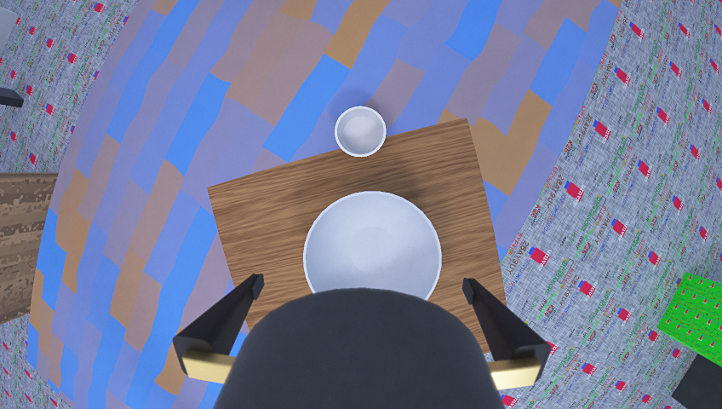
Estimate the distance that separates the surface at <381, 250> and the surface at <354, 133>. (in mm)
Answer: About 152 mm.
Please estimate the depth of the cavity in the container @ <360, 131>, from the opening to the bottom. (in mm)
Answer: About 28 mm.
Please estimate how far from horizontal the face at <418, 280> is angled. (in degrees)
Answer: About 62°.
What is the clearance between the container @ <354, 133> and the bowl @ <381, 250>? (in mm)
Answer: About 46 mm.
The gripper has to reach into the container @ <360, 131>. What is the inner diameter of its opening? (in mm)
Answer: About 55 mm.
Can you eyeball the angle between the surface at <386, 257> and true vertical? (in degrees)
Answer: About 90°.
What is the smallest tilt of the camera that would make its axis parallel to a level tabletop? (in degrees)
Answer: About 85°.
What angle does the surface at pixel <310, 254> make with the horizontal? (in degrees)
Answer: About 77°.
